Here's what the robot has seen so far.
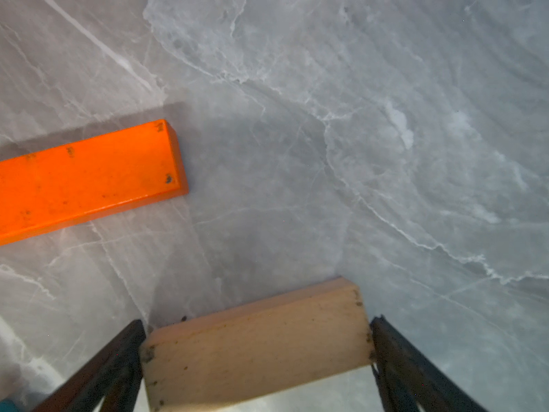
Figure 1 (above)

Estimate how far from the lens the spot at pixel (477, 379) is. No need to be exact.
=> roughly 115 mm
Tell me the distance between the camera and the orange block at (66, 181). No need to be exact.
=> roughly 89 mm
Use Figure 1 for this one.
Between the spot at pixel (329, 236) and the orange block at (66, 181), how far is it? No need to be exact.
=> roughly 117 mm
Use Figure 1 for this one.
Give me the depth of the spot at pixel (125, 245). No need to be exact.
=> roughly 104 mm
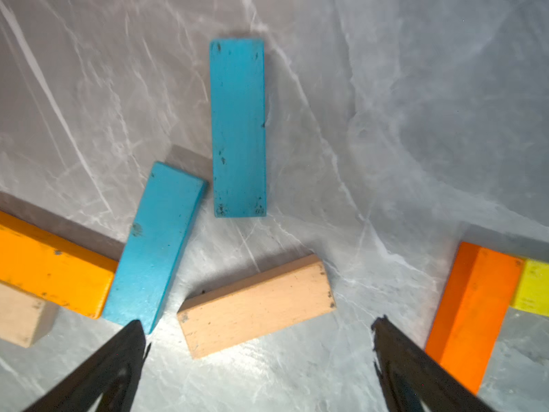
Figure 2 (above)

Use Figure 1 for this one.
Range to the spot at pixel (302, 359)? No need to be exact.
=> roughly 88 mm
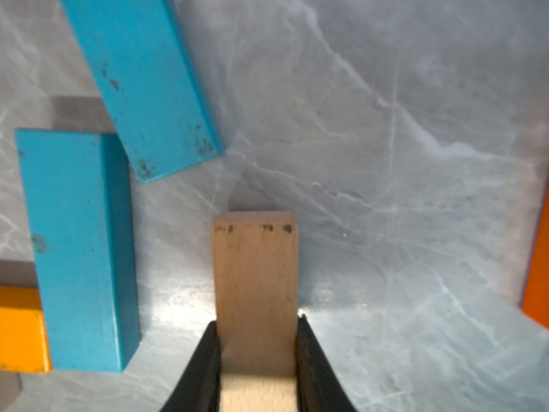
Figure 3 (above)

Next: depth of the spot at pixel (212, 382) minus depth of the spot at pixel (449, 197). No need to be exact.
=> roughly -24 mm
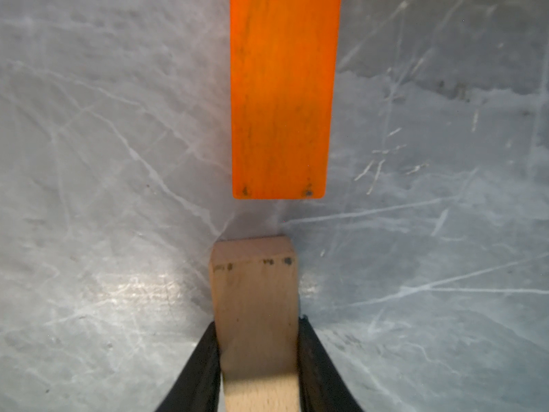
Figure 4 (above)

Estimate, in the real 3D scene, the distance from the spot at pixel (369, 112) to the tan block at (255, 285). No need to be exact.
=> roughly 68 mm
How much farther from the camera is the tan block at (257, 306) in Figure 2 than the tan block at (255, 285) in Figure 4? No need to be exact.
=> 62 mm
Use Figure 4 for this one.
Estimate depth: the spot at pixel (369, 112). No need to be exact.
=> roughly 84 mm
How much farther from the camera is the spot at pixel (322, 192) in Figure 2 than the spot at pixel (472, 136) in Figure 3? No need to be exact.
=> 56 mm
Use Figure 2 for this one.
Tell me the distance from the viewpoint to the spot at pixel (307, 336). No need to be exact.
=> roughly 157 mm
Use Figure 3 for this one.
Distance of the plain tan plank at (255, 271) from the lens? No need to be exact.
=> roughly 79 mm
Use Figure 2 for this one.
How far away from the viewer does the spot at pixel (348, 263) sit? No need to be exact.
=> roughly 155 mm
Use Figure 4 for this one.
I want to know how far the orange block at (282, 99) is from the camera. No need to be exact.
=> roughly 64 mm
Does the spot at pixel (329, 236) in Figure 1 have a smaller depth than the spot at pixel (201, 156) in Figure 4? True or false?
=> false
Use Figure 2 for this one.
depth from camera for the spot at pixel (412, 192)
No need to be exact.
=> roughly 154 mm
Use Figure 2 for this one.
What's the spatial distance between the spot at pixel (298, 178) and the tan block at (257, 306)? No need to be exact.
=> roughly 77 mm
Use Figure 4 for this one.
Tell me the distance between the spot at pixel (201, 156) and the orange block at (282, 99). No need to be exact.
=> roughly 33 mm
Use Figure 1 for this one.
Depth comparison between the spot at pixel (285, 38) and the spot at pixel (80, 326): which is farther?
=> the spot at pixel (285, 38)
